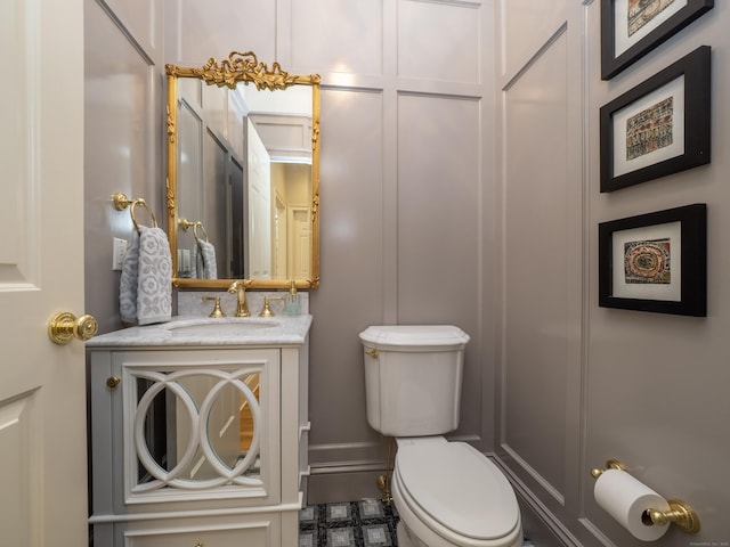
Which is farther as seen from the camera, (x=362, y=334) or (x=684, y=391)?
(x=362, y=334)

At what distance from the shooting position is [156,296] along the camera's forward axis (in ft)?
3.99

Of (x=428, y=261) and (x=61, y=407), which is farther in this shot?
(x=428, y=261)

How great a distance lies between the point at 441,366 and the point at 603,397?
0.55 m

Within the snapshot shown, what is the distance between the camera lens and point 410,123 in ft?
5.41

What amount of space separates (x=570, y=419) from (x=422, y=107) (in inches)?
57.5

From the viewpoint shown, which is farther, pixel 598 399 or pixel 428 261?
pixel 428 261

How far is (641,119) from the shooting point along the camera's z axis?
0.94 m

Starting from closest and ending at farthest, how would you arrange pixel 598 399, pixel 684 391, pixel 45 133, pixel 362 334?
pixel 45 133
pixel 684 391
pixel 598 399
pixel 362 334

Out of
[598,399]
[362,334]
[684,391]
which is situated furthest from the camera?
[362,334]

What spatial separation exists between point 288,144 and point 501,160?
40.1 inches

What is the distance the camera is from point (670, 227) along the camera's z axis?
86 centimetres

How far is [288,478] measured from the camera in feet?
3.28

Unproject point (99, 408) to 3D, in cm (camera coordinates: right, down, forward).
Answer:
(-74, 38, 95)

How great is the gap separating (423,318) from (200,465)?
3.49ft

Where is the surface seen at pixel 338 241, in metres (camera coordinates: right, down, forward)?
(-0.13, -0.15, 1.62)

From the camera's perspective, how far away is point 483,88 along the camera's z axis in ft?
5.53

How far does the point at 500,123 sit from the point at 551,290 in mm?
871

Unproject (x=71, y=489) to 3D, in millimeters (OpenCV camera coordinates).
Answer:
(-603, 444, 703)

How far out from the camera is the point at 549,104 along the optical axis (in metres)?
1.33

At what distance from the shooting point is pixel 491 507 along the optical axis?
37.2 inches

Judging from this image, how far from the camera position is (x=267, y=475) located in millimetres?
999

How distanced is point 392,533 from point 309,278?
111 centimetres
